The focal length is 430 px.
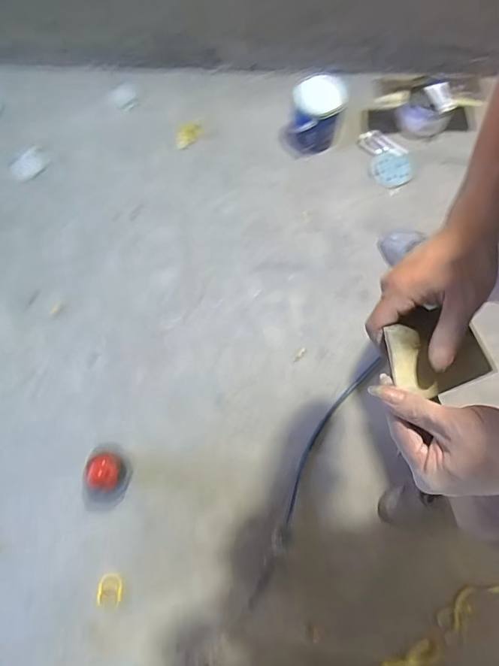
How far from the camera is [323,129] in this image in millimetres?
1250

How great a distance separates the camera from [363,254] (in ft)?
3.999

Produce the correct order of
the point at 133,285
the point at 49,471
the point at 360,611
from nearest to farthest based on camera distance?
the point at 360,611, the point at 49,471, the point at 133,285

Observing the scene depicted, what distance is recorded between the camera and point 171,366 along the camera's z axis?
1126 mm

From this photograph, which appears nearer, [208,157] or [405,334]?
[405,334]

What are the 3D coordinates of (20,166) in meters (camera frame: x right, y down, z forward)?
(-0.708, -0.515, 1.316)

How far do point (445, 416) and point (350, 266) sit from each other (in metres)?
0.934

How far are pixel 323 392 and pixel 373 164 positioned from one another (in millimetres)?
726

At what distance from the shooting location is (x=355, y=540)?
991 millimetres

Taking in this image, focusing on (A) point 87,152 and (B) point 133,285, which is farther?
(A) point 87,152

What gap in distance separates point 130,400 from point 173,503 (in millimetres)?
280

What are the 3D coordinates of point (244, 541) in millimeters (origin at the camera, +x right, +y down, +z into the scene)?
(-12, 496, 1010)

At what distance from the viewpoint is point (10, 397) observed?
109.0 centimetres

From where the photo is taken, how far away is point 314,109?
1.316m

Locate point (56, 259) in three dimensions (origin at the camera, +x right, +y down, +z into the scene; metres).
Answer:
(-0.550, -0.209, 1.213)

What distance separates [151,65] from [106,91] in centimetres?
16.8

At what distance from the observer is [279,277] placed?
120.9cm

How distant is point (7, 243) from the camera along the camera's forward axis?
122.6cm

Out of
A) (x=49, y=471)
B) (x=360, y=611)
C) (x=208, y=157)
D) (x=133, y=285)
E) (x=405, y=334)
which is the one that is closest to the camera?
(x=405, y=334)

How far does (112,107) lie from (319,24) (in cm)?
68.4

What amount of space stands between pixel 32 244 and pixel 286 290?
742 millimetres

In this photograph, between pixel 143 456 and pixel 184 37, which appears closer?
pixel 143 456

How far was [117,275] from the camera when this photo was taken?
3.909 feet
